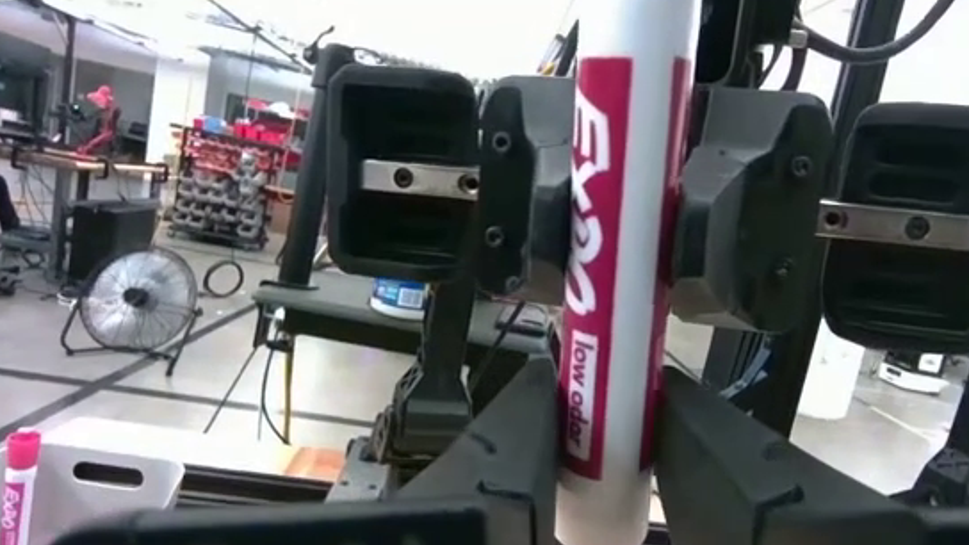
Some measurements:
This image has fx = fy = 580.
Input: The red label at (602,72) — how long is it (millimetres)? Answer in JSON.
Output: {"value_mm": 65}
Input: how far away is the red label at (602,72) from the camera in this shot
(in millimetres) Answer in JSON.
Output: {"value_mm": 83}
Input: What depth would a depth sensor at the camera report for the pink-and-white dry-erase marker at (25,440) (millimetres)? Answer in JSON.
Output: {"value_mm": 416}
